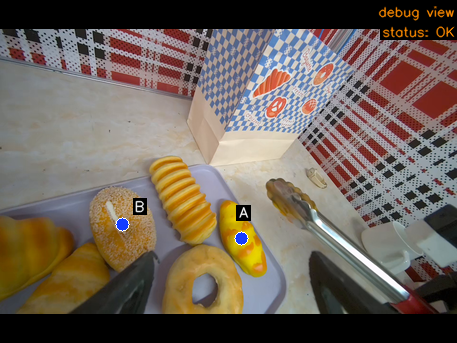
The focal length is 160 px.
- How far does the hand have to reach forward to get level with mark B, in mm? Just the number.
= 76
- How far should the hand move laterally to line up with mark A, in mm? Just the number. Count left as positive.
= -17
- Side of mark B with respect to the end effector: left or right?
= left
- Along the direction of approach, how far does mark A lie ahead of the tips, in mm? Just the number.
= 120
